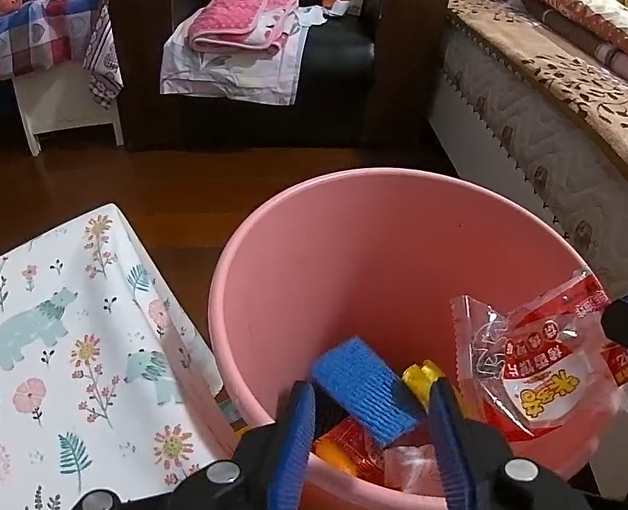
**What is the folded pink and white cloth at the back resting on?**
It rests on a white cloth draped over a dark seat.

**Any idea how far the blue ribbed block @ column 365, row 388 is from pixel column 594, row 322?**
They're about 19.2 centimetres apart.

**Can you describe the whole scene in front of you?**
I'm looking into a round pink bin that holds a blue textured block and several colorful wrappers, with my dark gripper fingers at the bottom of the view. To the left is a white cloth printed with flowers and bears. Behind the bin are a dark wooden floor, a dark seat with folded cloths on it, and a patterned bed or couch on the right.

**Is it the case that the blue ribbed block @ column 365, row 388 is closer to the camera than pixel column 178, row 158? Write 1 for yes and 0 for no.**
1

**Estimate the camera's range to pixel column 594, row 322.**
The camera is 15.4 centimetres from pixel column 594, row 322.

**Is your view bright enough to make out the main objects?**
Yes, the indoor lighting is good enough to see the main objects clearly, though the areas under the furniture are dark.

